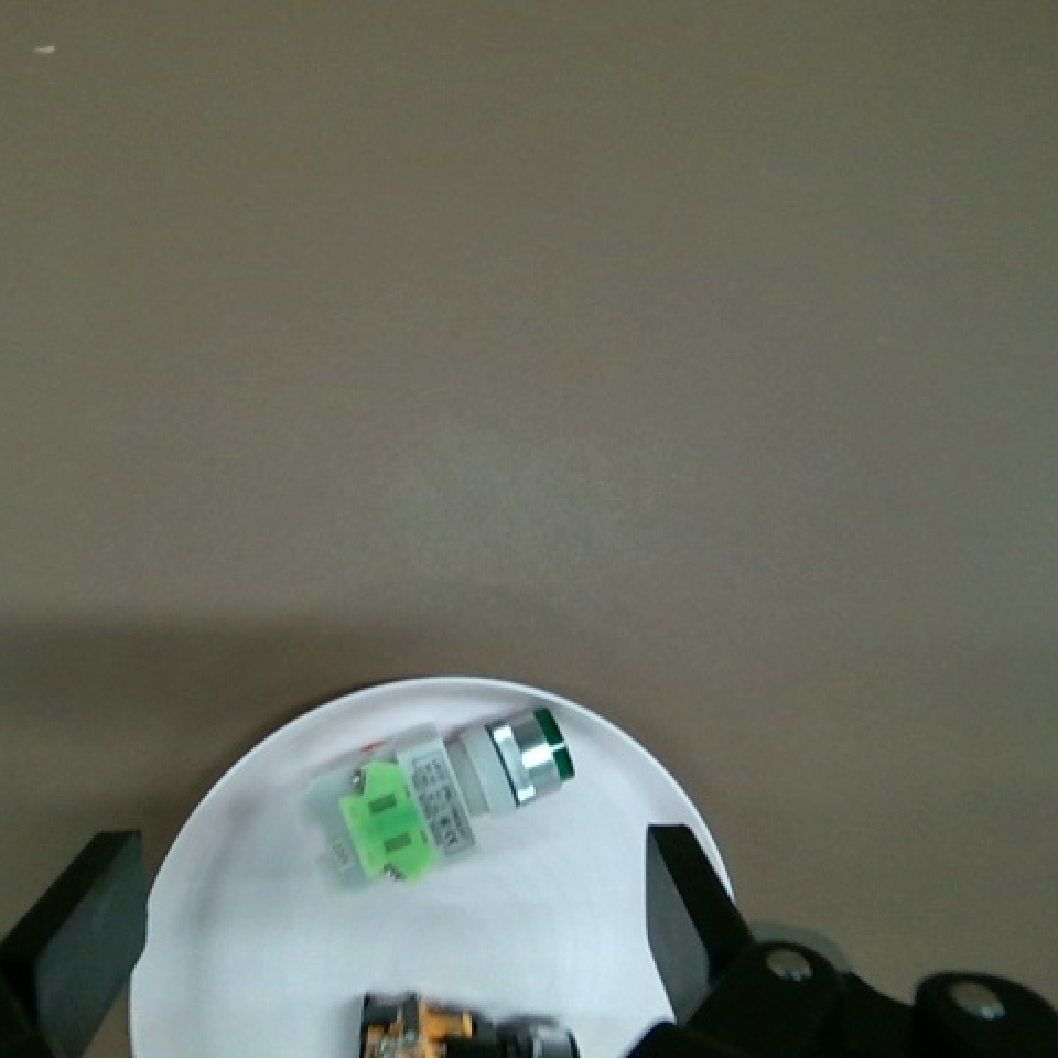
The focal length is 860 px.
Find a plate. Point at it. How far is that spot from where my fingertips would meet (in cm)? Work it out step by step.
Where the fingertips would meet: pixel (393, 843), depth ≈ 16.4 cm
Plate: pixel (261, 959), depth ≈ 26.3 cm
Ahead = object depth - fingertip depth = 26.3 - 16.4 = 9.9 cm
Right of the fingertips ≈ -4.8 cm
Down from the fingertips ≈ 7.3 cm
Total distance = √(ahead² + right² + down²) = √(9.9² + (-4.8)² + 7.3²) = 13.2 cm
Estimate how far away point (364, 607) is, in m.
0.275
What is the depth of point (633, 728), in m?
0.282
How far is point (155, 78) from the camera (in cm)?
27.6
